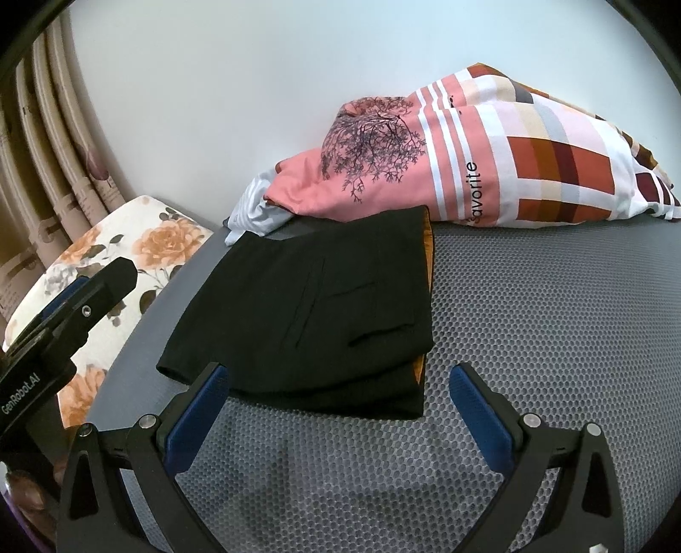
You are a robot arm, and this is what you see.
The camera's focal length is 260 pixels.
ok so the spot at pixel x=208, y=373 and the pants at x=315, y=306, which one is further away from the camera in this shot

the pants at x=315, y=306

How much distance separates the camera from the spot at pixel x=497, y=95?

21.8 centimeters

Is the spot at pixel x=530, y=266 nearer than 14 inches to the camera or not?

yes

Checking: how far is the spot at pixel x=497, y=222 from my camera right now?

24.2 centimeters

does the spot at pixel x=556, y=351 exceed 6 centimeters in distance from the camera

yes

